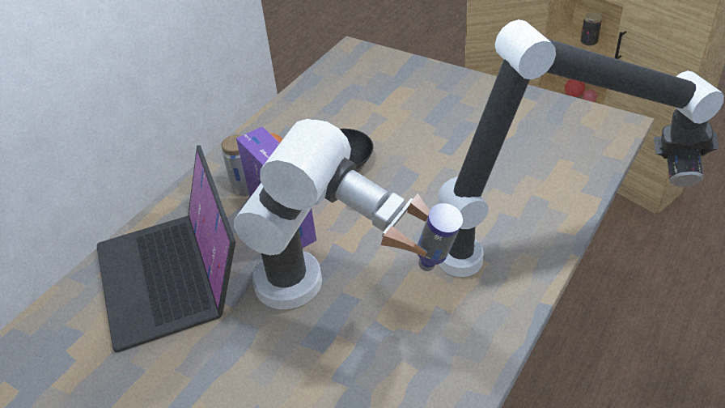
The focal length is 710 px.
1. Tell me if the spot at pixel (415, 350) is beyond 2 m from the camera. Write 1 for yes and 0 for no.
0
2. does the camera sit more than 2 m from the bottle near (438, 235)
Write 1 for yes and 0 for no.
0
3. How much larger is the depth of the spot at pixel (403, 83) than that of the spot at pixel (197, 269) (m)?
0.47
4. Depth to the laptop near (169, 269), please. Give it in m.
1.49
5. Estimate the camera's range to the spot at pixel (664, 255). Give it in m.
2.66
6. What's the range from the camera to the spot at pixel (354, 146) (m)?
1.75
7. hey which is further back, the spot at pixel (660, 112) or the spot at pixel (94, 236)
spot at pixel (660, 112)
